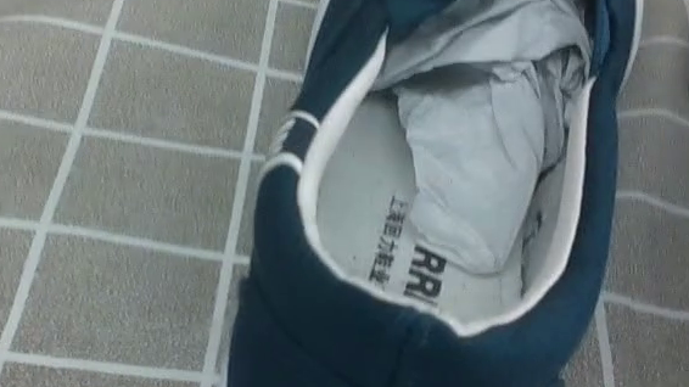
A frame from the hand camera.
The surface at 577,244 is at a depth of 8.4 in.
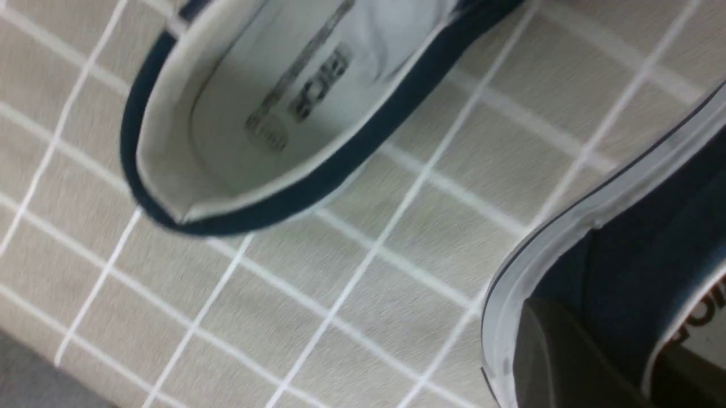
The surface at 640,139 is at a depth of 7.7 in.
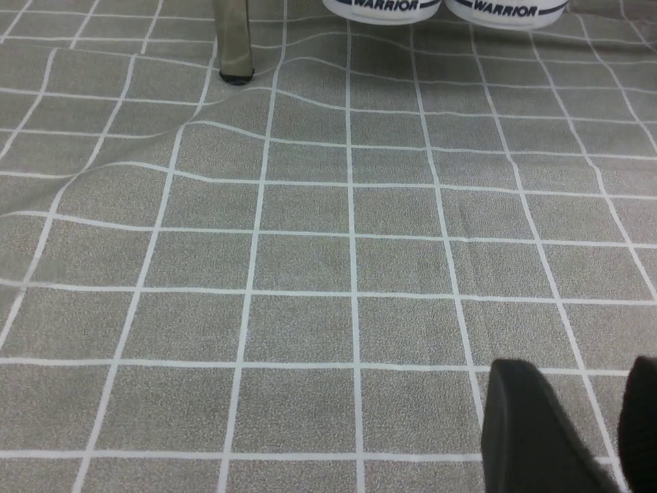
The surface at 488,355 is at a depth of 10.3 in.
